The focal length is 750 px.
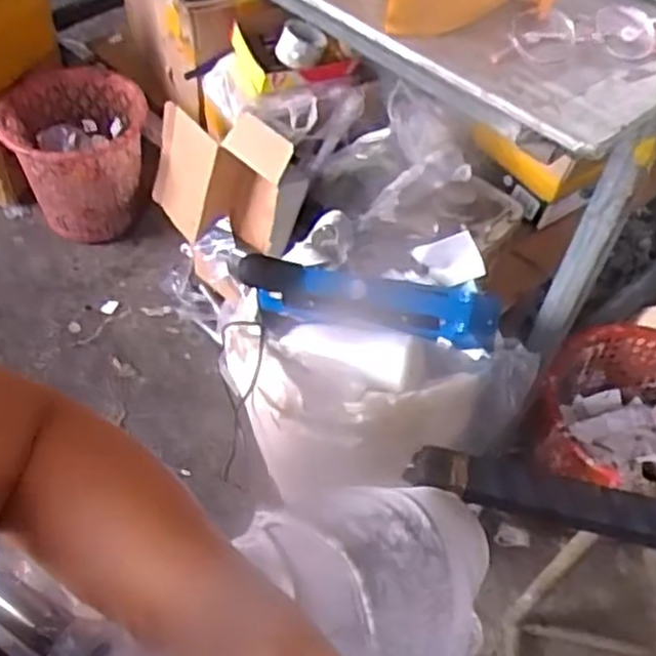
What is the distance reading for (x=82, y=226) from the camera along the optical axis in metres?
1.484

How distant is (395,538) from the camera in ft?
1.835

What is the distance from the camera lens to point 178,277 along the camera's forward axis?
1.468 m

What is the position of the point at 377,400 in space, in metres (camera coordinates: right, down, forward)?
(0.055, 0.083, 0.851)

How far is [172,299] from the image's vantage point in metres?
1.446

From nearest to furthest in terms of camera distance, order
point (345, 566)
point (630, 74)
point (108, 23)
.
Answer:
1. point (345, 566)
2. point (630, 74)
3. point (108, 23)

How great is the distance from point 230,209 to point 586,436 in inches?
27.36

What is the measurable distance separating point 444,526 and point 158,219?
1.039 meters

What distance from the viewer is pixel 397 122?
1.409m

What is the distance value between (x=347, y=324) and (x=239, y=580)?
0.637 meters

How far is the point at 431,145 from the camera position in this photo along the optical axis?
142.2 centimetres

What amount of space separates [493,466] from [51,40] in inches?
49.42

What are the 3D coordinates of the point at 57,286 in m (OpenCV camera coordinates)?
(-0.525, -0.081, 1.424)

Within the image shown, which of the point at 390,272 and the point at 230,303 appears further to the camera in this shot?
the point at 230,303

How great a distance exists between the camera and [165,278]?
146.2cm

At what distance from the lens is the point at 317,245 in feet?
3.348

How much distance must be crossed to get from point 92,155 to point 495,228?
71.4 centimetres

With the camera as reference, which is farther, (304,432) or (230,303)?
(230,303)

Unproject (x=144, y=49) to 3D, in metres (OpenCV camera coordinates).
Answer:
(-0.379, -0.568, 1.549)

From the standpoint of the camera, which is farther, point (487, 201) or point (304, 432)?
point (487, 201)

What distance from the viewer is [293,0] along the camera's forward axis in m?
0.694

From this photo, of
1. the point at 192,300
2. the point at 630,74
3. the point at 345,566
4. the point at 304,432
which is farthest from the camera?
the point at 192,300

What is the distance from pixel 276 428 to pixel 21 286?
76.1cm
